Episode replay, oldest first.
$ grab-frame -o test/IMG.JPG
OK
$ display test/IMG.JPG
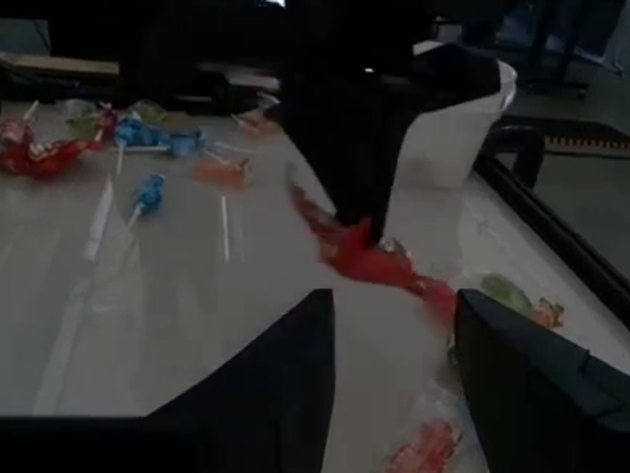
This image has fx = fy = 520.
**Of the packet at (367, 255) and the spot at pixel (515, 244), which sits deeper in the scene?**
The spot at pixel (515, 244)

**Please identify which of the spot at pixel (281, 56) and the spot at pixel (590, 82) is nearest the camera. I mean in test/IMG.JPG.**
The spot at pixel (281, 56)

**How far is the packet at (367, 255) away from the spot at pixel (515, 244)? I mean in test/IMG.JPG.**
250 mm

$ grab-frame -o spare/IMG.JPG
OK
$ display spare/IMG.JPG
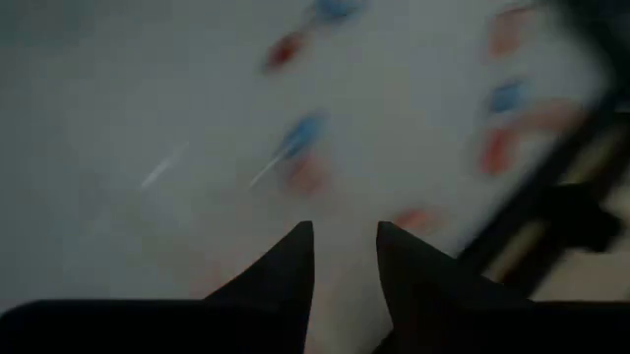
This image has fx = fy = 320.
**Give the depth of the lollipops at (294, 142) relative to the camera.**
272 mm

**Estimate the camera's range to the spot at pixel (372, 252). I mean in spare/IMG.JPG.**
287 mm

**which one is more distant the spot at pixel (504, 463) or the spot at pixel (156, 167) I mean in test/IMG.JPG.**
The spot at pixel (156, 167)

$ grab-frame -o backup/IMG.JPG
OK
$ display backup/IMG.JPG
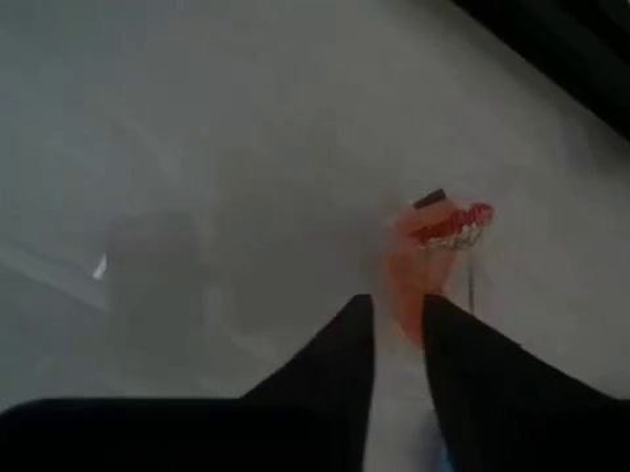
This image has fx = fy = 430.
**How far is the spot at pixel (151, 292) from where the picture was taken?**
125 mm

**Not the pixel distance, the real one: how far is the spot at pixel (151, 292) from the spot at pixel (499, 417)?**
99 mm

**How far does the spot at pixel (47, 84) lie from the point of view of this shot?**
116 mm

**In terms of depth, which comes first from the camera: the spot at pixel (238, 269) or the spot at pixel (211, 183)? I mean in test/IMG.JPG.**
The spot at pixel (238, 269)

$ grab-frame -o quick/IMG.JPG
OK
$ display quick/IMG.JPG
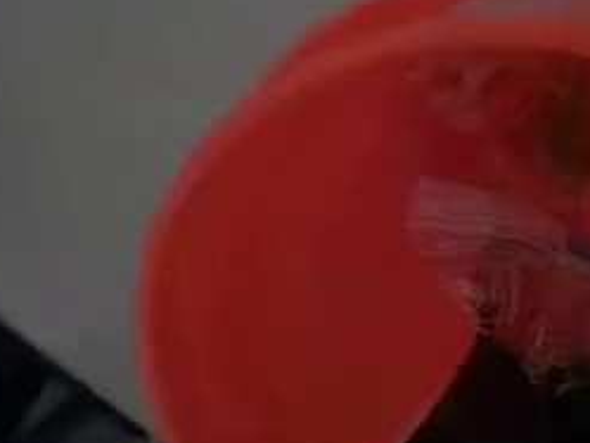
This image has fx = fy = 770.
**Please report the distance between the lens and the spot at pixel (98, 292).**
322 mm

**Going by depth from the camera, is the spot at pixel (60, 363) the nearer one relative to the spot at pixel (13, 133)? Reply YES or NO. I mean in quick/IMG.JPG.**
NO

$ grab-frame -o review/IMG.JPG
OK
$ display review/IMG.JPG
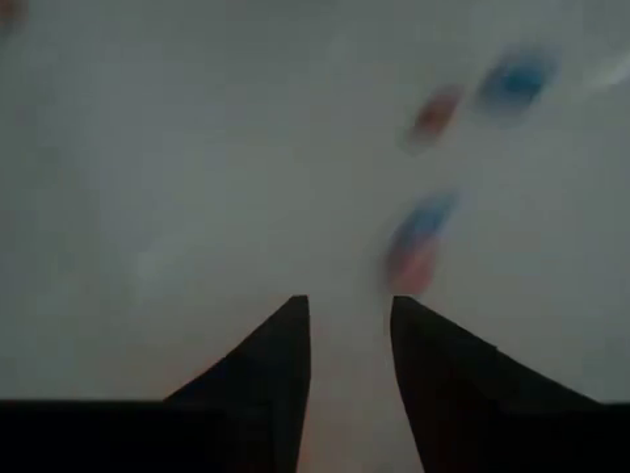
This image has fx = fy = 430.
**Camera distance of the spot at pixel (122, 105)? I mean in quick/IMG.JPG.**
274 mm

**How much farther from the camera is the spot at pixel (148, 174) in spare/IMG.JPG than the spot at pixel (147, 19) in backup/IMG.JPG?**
135 mm

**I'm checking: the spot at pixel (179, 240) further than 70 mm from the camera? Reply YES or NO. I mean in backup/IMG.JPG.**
YES

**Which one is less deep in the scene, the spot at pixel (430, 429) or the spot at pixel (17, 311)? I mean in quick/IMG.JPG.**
The spot at pixel (430, 429)

